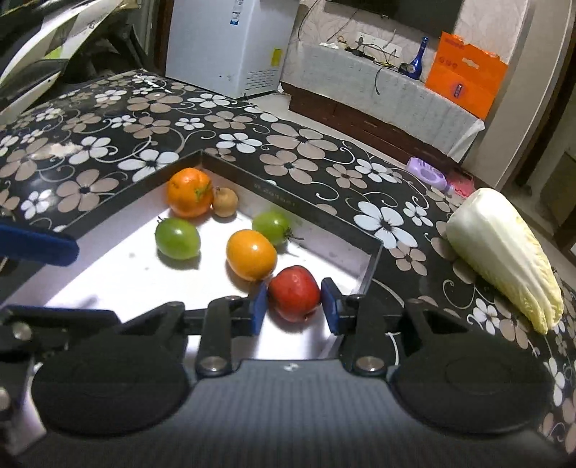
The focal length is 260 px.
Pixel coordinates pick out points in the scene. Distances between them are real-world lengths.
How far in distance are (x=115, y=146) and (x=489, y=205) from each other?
1.424ft

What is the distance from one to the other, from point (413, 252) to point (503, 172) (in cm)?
195.7

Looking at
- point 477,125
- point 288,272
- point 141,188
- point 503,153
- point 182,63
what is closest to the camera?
point 288,272

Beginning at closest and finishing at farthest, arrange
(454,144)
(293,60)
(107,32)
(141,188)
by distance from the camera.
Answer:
(141,188) < (107,32) < (454,144) < (293,60)

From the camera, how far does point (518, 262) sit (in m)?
0.200

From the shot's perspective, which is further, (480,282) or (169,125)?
(169,125)

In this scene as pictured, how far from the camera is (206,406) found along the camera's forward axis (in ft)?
0.133

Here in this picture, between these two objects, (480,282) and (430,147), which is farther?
(430,147)

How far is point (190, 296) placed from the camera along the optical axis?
0.163m

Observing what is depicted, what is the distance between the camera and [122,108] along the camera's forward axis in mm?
352

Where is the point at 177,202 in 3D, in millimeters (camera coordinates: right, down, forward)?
(-89, -15, 193)

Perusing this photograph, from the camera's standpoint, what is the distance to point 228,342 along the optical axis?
67mm

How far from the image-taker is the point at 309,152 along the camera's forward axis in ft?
1.174

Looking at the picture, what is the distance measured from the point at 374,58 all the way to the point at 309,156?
67.90 inches

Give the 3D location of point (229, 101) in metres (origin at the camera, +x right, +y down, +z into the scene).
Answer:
(-0.113, -0.214, 0.435)

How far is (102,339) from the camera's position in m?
0.055

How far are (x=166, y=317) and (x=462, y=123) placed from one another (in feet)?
5.330

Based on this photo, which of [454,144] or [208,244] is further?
[454,144]

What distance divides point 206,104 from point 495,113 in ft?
6.230

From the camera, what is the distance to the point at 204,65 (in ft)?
5.244

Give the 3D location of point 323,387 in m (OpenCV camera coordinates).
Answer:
(0.006, 0.035, 0.048)

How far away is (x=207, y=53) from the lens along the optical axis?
152.8 centimetres

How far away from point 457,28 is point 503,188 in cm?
123.0
